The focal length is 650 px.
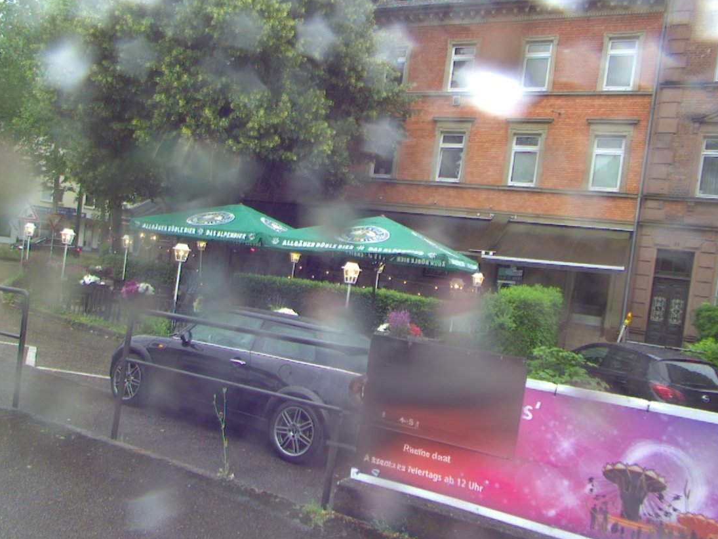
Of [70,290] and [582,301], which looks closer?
[70,290]

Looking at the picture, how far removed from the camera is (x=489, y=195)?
25.4 m

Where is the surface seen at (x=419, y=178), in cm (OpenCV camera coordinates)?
(235, -349, 2650)

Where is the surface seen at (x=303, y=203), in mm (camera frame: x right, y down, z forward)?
(-2516, -2813, 28443)

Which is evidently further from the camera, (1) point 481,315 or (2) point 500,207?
(2) point 500,207

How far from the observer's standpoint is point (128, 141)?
20.3 meters

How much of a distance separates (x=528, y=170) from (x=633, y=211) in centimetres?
385

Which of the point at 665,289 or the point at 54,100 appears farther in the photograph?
the point at 665,289

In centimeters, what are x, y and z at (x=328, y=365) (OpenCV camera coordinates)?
(-33, 95, 663)

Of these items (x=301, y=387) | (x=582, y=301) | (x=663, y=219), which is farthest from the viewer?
(x=582, y=301)

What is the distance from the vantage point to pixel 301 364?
22.1 ft

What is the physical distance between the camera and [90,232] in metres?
65.8

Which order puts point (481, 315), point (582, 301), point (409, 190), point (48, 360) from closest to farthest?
point (48, 360) → point (481, 315) → point (582, 301) → point (409, 190)

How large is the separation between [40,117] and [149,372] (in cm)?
2078

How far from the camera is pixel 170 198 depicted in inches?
1044

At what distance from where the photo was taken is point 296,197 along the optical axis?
28518mm

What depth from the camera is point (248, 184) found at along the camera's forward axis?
2604 centimetres

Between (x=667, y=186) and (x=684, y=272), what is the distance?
2.79 m

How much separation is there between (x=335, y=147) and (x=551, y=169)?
8.55m

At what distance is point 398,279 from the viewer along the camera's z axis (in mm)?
26605

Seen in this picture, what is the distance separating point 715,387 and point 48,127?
75.0ft

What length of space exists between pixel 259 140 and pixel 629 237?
12982 millimetres

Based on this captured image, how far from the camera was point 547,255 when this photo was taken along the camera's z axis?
22.3m
